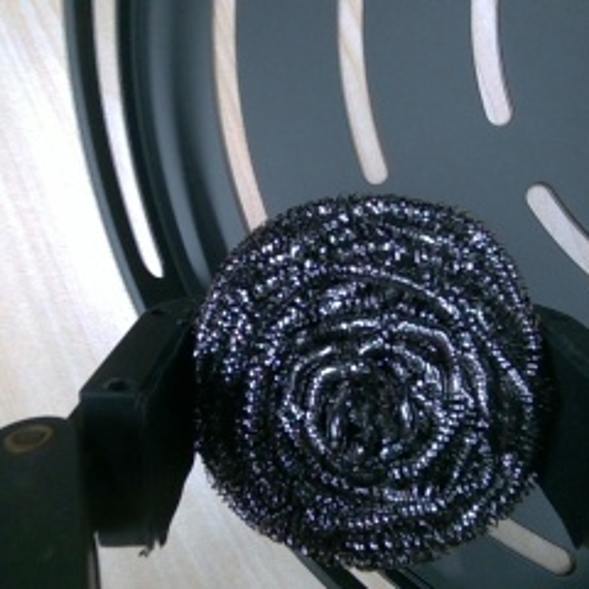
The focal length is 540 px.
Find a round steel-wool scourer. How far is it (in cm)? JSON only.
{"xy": [374, 396], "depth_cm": 7.6}
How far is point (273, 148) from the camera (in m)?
0.169
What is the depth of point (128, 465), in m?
0.068
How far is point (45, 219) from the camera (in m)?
0.181
